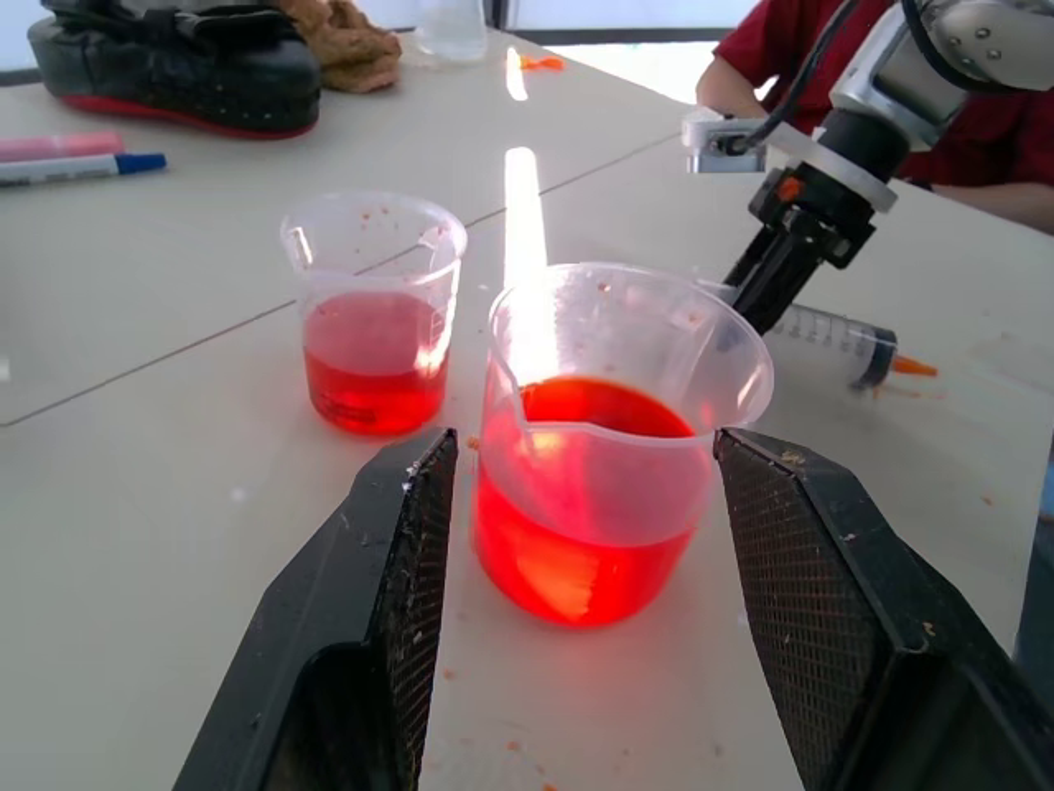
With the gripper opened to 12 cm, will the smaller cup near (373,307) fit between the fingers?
Yes
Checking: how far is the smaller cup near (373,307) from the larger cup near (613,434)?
12.5 cm
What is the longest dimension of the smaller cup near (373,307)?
10.9 cm
